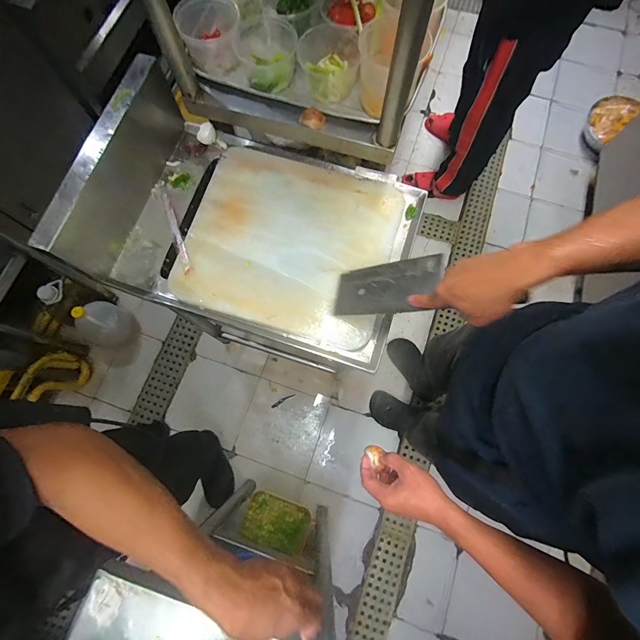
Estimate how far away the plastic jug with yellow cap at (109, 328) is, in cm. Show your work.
Opposite edges: (72, 326), (139, 326)
Actual size ≈ 25.2 cm
Size in the image = 139 - 72 = 67 px
Focal length ≈ 340 px
Distance = focal length × actual size / size in the image = 340 × 25.2 / 67 = 127.9 cm
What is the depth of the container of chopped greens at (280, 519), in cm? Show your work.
Opposite edges: (244, 512), (307, 536)
Actual size ≈ 20.8 cm
Size in the image = √((307 - 244)² + (536 - 512)²) = 67 px
Distance = focal length × actual size / size in the image = 340 × 20.8 / 67 = 105.6 cm
